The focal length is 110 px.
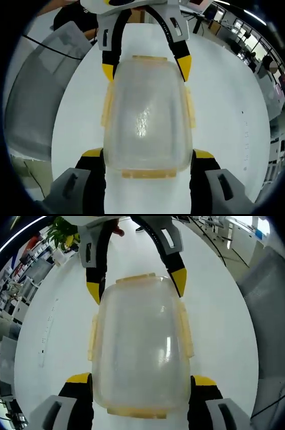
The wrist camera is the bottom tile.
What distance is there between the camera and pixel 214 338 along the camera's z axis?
15.6 cm

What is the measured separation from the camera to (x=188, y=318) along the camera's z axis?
0.599ft

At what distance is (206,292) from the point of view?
0.20 metres

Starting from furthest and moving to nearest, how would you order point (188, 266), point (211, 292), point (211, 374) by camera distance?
point (188, 266) > point (211, 292) > point (211, 374)

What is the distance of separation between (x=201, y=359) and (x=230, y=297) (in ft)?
0.53

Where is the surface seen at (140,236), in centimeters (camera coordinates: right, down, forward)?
(-1.0, -43.8, 41.0)

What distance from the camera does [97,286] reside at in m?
0.13

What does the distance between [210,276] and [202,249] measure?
0.527ft

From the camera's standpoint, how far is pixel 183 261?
0.26 metres

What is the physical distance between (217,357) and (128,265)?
0.33m

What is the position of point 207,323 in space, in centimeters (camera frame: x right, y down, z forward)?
(11.7, -0.1, 17.0)

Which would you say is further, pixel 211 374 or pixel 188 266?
pixel 188 266

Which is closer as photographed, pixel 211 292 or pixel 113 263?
pixel 211 292

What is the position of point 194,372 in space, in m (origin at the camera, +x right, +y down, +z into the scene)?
(0.082, 0.077, 0.142)

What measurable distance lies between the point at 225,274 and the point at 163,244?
0.24m

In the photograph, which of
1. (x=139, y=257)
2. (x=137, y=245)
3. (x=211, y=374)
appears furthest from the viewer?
(x=137, y=245)

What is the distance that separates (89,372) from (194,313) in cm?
23.2

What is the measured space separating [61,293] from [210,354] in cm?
51.5

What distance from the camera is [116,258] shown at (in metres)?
0.33

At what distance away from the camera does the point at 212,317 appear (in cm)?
17.2

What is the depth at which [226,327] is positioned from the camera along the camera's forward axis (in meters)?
0.16

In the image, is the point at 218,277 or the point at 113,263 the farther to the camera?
the point at 113,263

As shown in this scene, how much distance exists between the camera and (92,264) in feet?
0.37
